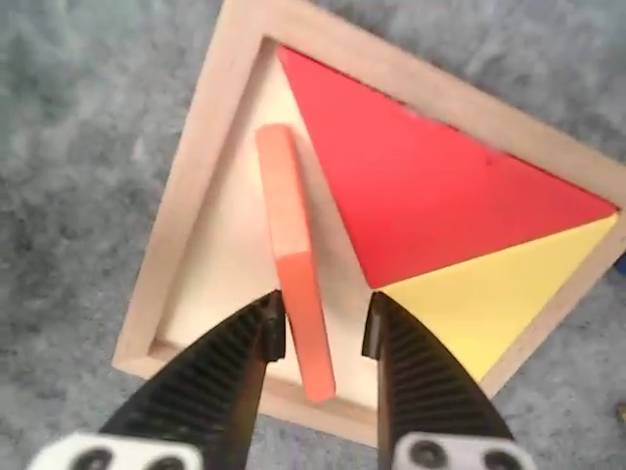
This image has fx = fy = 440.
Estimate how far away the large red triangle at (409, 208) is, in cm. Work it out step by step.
Actual size ≈ 5.0 cm
Edge pixels: (372, 286), (449, 126)
Size in pixels = √((449 - 372)² + (286 - 126)²) = 178 px
Depth = focal length × actual size / size in pixels = 440 × 5.0 / 178 = 12.4 cm
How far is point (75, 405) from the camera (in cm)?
16.5
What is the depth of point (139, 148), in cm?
11.8
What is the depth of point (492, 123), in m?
0.105
